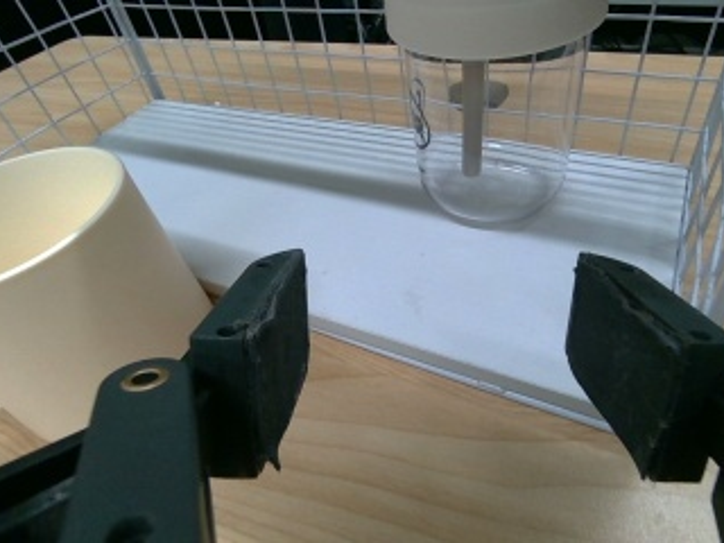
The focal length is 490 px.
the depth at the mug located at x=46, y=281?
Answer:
150 millimetres
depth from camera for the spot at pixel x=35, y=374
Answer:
167 millimetres
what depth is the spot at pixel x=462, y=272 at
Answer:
214 millimetres
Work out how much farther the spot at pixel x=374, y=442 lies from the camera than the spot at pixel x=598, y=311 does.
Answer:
97 millimetres
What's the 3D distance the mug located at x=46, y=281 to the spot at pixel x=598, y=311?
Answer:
149 millimetres
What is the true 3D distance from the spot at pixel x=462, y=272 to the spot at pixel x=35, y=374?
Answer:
161 millimetres
